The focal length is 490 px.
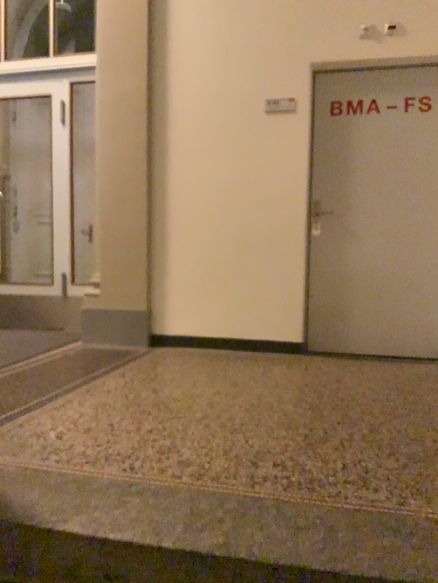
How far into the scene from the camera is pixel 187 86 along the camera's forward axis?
358 centimetres

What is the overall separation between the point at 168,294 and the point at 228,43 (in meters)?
1.85

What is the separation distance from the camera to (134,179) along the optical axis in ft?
12.1

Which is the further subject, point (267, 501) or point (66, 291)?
point (66, 291)

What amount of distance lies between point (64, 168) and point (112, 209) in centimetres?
102

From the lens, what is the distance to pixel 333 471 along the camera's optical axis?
1587 mm

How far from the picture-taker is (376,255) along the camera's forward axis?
3451 millimetres

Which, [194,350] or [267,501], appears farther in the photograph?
[194,350]

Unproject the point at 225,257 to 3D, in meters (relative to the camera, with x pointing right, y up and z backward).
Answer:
(0.06, 0.20, -3.58)

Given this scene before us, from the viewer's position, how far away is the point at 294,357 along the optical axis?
3355 millimetres

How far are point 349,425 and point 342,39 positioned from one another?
8.62ft

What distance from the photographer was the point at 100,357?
3219mm

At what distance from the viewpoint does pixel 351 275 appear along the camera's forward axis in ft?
11.5

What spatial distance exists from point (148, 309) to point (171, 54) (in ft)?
6.21

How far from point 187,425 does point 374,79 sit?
8.97 feet

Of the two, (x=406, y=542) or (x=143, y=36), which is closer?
(x=406, y=542)

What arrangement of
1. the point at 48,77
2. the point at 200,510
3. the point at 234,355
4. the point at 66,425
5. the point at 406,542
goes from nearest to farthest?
1. the point at 406,542
2. the point at 200,510
3. the point at 66,425
4. the point at 234,355
5. the point at 48,77

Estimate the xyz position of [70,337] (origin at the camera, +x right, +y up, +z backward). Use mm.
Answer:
(-1170, -413, -3902)

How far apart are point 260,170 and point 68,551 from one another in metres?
2.78

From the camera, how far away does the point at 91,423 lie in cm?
197

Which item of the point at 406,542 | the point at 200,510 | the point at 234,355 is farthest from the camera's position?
the point at 234,355

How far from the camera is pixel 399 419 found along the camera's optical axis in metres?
2.09

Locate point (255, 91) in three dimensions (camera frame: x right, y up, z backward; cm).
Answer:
(26, 137, -346)
